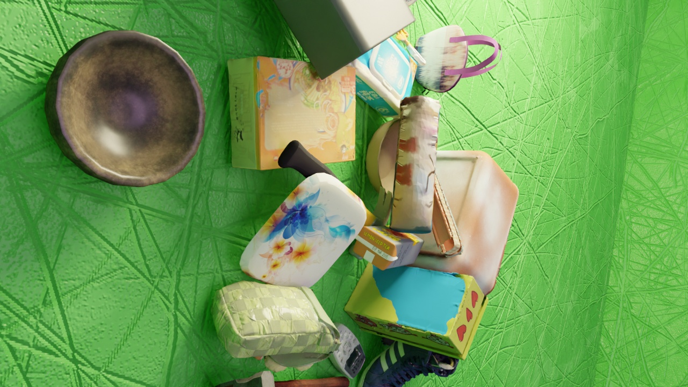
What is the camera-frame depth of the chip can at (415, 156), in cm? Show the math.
Edge pixels: (419, 95), (410, 232)
Actual size across the view ≈ 23.4 cm
Size in pixels = sqrt((419 - 410)^2 + (232 - 95)^2) = 137 px
Focal length ≈ 490 px
Depth = focal length * actual size / size in pixels = 490 * 23.4 / 137 = 83.7 cm
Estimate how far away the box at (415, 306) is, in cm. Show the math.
Edge pixels: (355, 286), (479, 323)
Actual size across the view ≈ 22.7 cm
Size in pixels = sqrt((479 - 355)^2 + (323 - 286)^2) = 129 px
Depth = focal length * actual size / size in pixels = 490 * 22.7 / 129 = 86.2 cm
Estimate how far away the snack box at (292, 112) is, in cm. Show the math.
Edge pixels: (229, 111), (355, 111)
Actual size across the view ≈ 18.2 cm
Size in pixels = 355 - 229 = 126 px
Depth = focal length * actual size / size in pixels = 490 * 18.2 / 126 = 70.8 cm
